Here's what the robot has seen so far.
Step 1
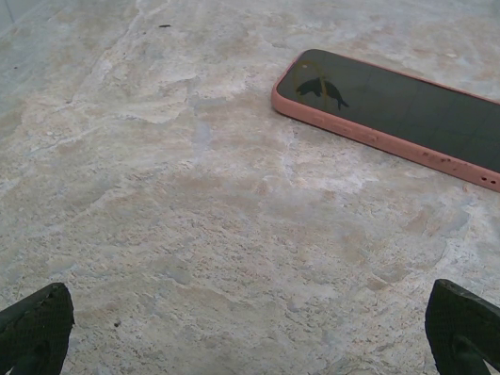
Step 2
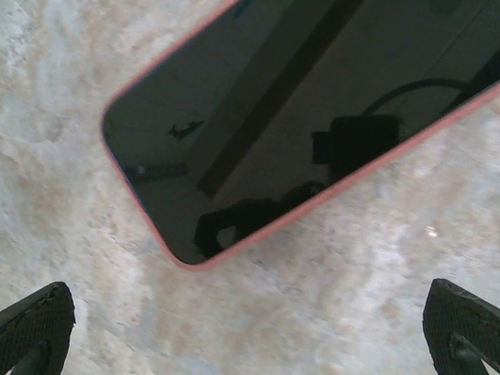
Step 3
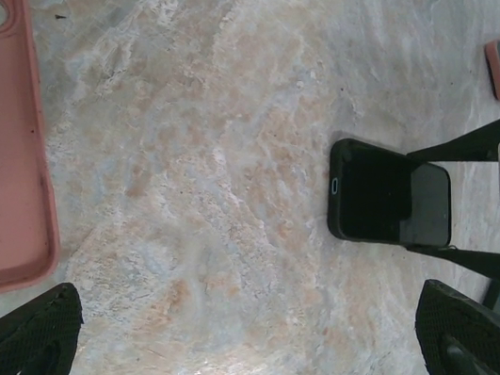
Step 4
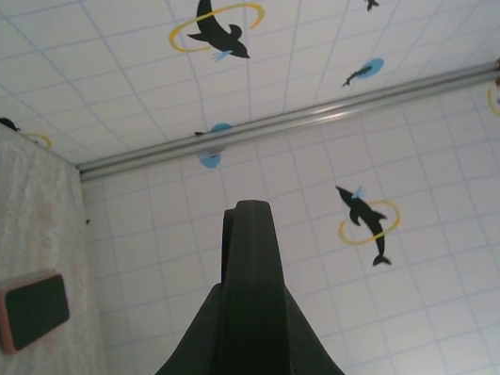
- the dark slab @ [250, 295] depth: 3 in
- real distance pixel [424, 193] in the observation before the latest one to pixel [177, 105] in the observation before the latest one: 9 in
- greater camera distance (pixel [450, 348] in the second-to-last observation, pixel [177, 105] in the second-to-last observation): pixel [177, 105] in the second-to-last observation
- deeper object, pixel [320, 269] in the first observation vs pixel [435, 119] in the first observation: pixel [435, 119] in the first observation
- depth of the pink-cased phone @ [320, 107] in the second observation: 5 in
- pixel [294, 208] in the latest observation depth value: 31 in
